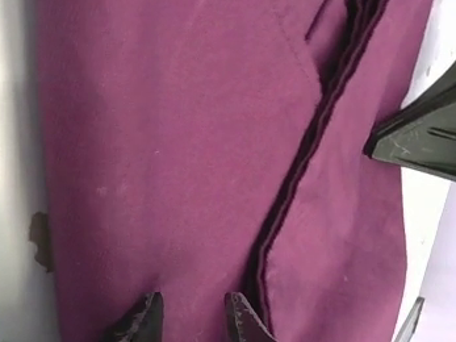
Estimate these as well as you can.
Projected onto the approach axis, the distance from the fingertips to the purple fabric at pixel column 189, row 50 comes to 1.4 in.
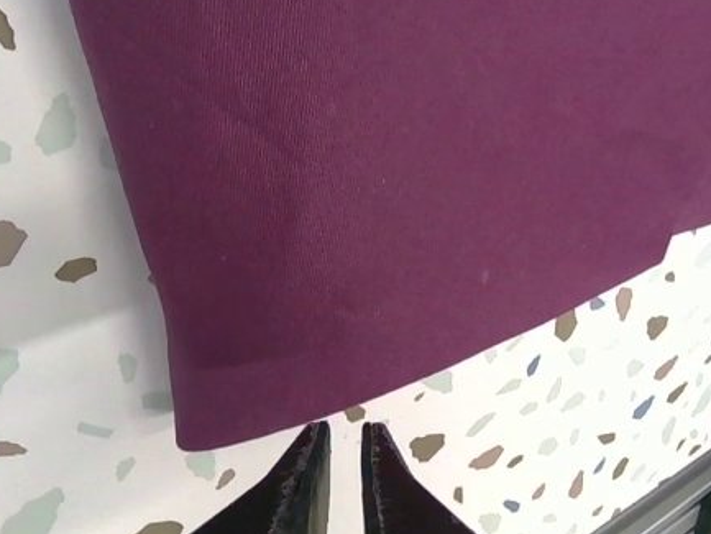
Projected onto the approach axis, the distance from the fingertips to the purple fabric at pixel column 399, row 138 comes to 2.3 in.
